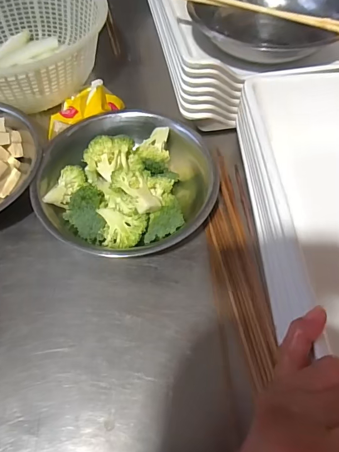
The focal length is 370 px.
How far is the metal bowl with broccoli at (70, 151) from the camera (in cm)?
39.0
